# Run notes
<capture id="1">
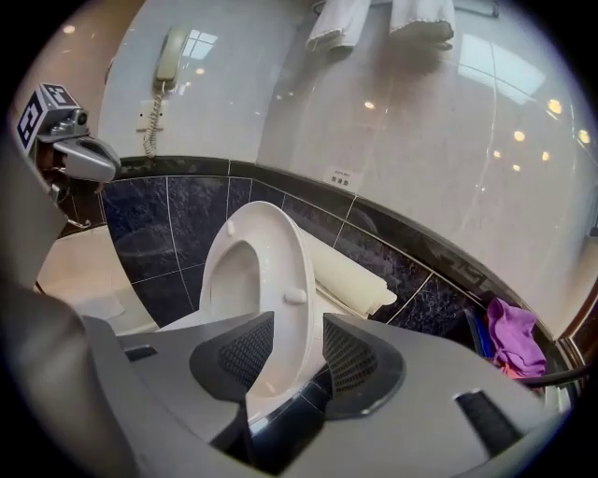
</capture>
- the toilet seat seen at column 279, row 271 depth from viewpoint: 19.4 centimetres
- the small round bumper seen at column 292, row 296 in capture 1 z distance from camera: 17.6 centimetres
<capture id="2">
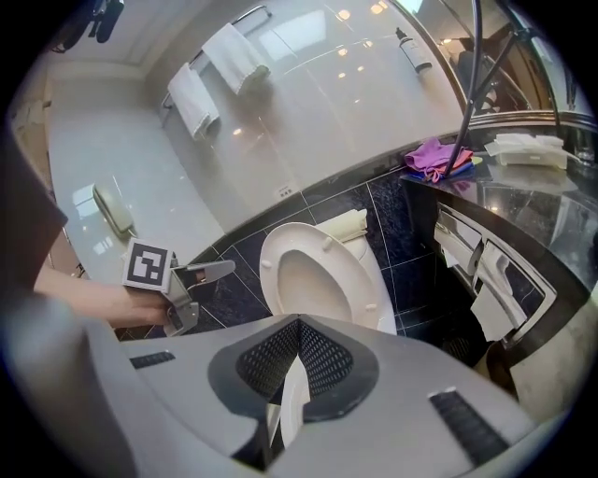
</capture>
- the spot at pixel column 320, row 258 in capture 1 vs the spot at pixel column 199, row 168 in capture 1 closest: the spot at pixel column 320, row 258 in capture 1
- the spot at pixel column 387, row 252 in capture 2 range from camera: 55.6 centimetres
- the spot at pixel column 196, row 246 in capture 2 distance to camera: 53.4 centimetres
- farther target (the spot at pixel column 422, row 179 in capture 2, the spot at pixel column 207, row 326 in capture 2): the spot at pixel column 207, row 326 in capture 2
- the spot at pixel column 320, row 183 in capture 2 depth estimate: 47.7 centimetres
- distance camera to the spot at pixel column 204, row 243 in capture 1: 55.9 centimetres
